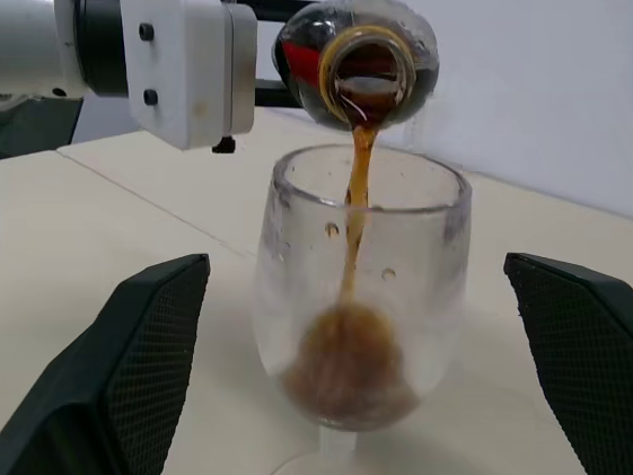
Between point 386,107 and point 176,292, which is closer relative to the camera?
point 176,292

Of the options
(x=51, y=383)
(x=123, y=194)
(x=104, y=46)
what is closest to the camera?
(x=51, y=383)

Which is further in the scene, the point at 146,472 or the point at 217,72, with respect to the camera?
the point at 217,72

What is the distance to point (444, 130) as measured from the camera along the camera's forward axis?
0.636 metres

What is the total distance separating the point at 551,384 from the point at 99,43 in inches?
7.51

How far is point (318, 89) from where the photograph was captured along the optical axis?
0.147 metres

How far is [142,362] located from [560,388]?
0.073 meters

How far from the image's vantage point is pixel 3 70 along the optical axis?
167mm

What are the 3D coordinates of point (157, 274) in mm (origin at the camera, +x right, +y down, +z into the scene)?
(-29, 7, 81)

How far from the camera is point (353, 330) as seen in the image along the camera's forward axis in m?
0.156

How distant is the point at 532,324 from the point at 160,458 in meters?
0.076

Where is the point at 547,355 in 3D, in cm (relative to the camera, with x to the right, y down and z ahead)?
(4.5, 2.3, 8.7)

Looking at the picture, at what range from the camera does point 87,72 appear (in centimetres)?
17.8

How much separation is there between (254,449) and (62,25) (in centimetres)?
22.2

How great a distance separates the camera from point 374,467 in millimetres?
239

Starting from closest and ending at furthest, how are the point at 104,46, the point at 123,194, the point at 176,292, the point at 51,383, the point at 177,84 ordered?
the point at 51,383 < the point at 176,292 < the point at 177,84 < the point at 104,46 < the point at 123,194

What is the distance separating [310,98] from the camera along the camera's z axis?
6.02 inches

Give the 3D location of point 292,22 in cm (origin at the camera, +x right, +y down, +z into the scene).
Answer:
(-0.8, -7.6, 15.4)

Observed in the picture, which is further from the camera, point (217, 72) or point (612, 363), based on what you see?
point (217, 72)

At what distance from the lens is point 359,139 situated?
15.0 centimetres

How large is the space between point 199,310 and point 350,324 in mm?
71

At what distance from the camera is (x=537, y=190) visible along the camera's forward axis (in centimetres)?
58.9

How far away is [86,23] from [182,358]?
15.2cm
